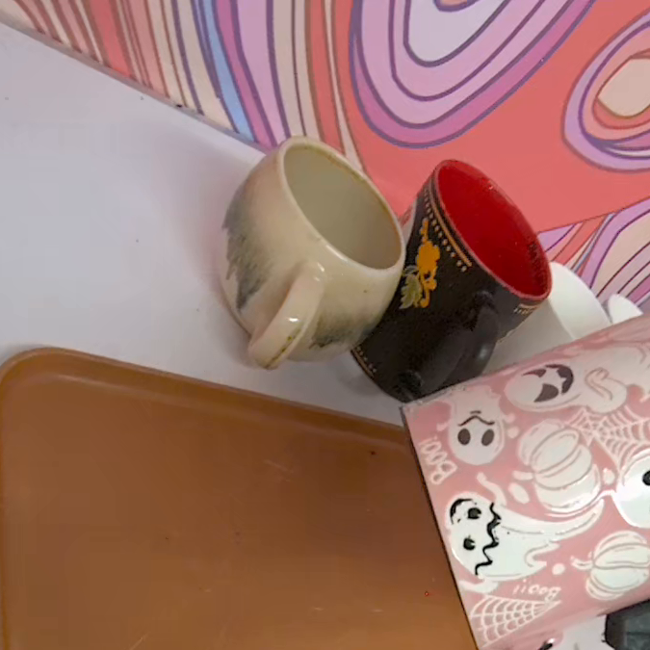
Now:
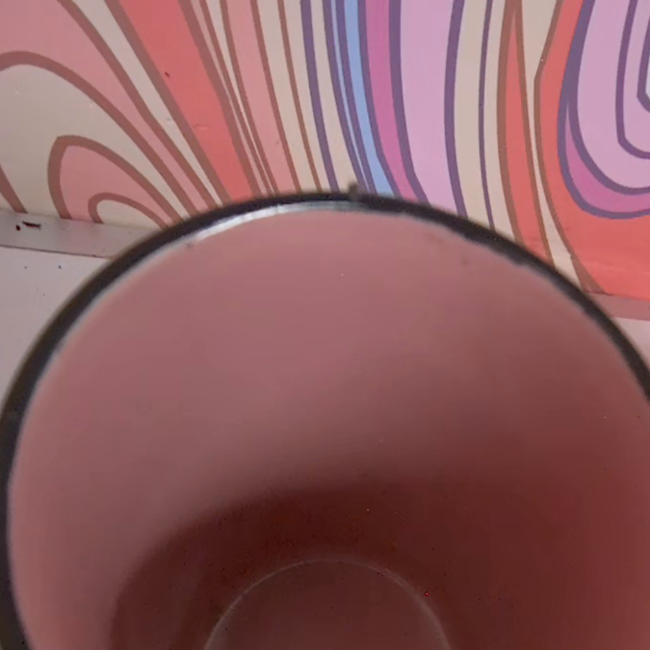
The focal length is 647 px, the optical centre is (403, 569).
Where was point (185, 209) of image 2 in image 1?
[58, 20]
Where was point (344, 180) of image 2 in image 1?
[189, 39]
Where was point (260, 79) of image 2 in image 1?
out of view
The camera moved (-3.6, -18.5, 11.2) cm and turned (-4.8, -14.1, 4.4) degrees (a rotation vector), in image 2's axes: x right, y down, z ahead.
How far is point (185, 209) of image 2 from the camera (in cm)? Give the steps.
Same point in image 1: (58, 20)
Lens distortion: small, but non-square pixels can throw off triangulation
Depth by eye ≈ 32.0 cm
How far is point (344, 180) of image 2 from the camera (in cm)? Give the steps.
Same point in image 1: (189, 39)
Lens distortion: small, but non-square pixels can throw off triangulation
Depth by eye ≈ 33.1 cm
